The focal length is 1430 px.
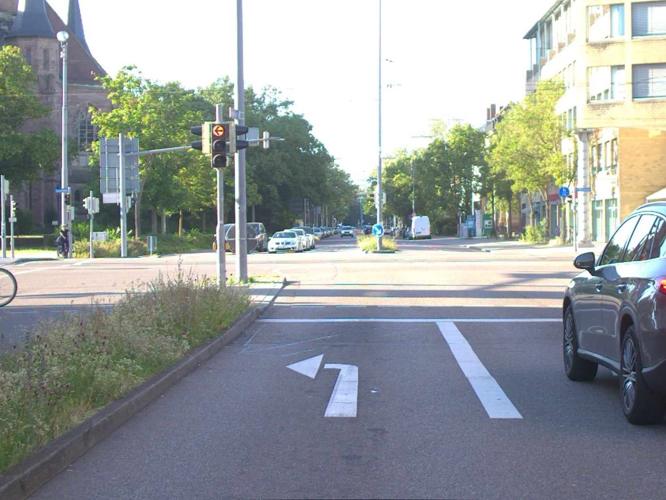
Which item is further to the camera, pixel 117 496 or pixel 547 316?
pixel 547 316

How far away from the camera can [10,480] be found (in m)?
7.71

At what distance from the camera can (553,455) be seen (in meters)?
9.19

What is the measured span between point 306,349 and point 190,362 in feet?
9.55

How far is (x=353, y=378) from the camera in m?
13.6

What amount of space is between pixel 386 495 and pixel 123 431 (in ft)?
9.06

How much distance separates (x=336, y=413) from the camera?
1104cm

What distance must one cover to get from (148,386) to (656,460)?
14.3 ft

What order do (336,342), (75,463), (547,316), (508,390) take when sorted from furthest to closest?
(547,316)
(336,342)
(508,390)
(75,463)

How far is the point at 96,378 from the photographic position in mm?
10783

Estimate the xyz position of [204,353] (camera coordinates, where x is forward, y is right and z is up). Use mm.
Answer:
(14837, -1339, -1065)

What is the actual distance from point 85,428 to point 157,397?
1769mm

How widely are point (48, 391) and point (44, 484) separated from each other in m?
1.86

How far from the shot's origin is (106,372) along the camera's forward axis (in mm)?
10815

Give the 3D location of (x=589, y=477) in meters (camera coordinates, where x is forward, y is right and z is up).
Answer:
(8.47, 1.53, -1.34)

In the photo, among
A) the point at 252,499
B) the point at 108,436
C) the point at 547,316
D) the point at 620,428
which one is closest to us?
the point at 252,499

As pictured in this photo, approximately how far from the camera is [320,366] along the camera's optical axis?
47.8 ft

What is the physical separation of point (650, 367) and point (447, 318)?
37.1 ft

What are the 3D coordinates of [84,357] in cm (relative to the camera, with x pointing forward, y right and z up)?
(1246, -217, -93)

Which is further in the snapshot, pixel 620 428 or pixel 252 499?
pixel 620 428

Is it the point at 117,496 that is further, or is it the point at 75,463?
the point at 75,463

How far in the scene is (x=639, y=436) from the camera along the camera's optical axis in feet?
33.0

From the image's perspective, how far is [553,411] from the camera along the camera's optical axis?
11.3 metres
